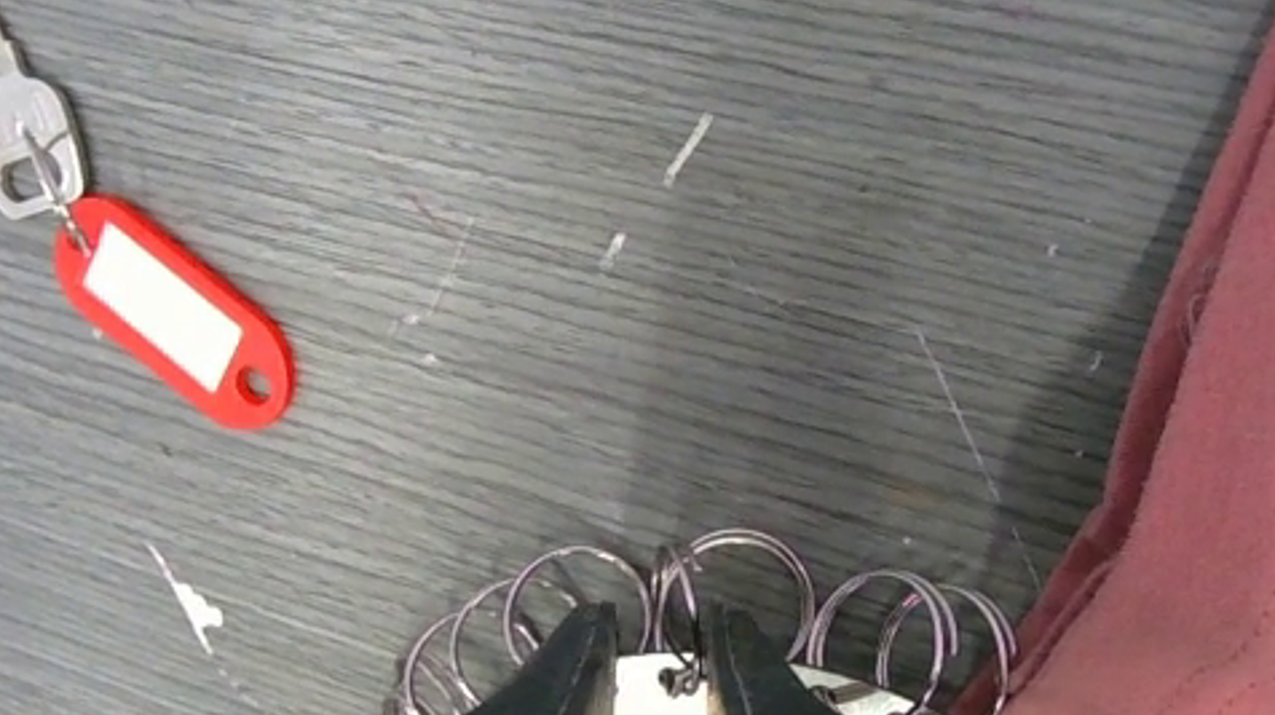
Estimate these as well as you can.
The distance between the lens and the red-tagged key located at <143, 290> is 17 centimeters.
